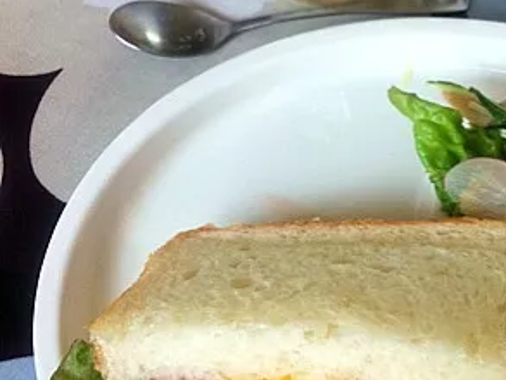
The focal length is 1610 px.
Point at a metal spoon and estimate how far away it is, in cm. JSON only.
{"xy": [216, 31], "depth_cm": 51.7}
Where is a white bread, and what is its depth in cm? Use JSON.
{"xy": [353, 310], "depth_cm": 41.5}
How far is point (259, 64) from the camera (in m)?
0.494
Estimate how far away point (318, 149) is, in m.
0.488
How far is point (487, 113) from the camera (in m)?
0.478
